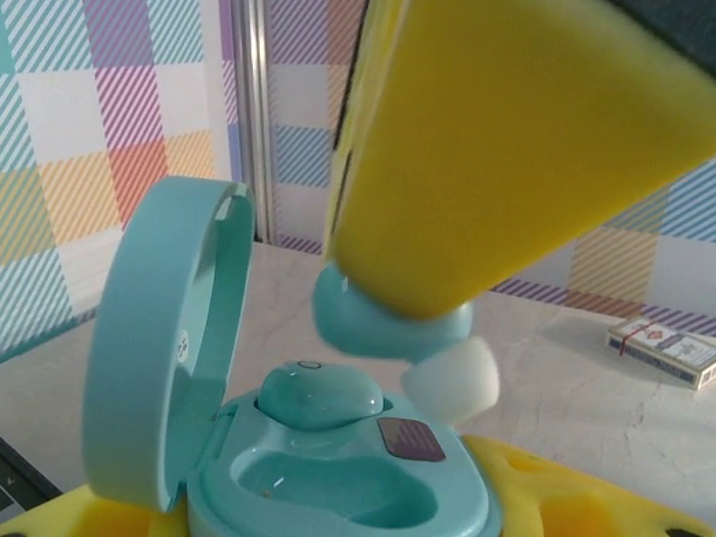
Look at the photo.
From the lens, the light blue charging case near (333, 497) is about 64 mm away.
From the lens, the lid near (161, 339) is about 47 mm away.
From the lens, the point at (419, 353) is about 66 mm away.
From the lens, the small box near (669, 350) is about 501 mm away.
From the lens, the point at (678, 442) is about 415 mm away.
From the lens, the point at (500, 253) is about 57 mm away.
